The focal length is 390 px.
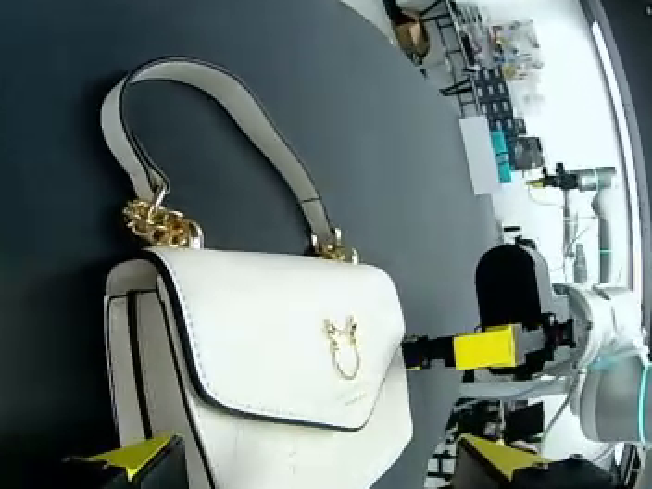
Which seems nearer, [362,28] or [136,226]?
[136,226]

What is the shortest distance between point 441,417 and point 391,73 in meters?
0.585

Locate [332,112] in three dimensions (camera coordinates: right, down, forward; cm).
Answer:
(0.7, -13.1, 37.2)

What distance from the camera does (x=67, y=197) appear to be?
13.4 cm

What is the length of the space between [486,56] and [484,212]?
12.300 feet

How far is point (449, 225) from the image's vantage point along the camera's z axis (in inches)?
32.64

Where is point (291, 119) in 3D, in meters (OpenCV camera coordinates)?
(-0.026, -0.100, 0.299)

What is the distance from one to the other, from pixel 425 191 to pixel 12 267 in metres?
0.632

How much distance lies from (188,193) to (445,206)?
2.322 ft

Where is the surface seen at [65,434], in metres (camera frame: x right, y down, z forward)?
(-0.100, 0.068, 0.112)

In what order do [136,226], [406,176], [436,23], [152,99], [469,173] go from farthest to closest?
[436,23]
[469,173]
[406,176]
[152,99]
[136,226]

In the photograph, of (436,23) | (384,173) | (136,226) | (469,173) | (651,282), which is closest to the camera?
(136,226)

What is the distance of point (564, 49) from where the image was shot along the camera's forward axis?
3.884m

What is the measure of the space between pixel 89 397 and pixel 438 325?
22.85 inches

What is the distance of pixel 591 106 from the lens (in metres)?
3.870

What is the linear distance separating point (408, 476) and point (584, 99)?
515.2 centimetres

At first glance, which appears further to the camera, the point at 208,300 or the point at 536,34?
the point at 536,34

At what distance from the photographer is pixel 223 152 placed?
8.81 inches

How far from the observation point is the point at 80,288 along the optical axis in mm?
134

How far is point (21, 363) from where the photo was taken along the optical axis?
0.343ft

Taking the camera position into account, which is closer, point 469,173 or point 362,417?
point 362,417

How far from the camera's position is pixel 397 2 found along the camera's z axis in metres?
4.543

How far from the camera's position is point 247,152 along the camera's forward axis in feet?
0.801
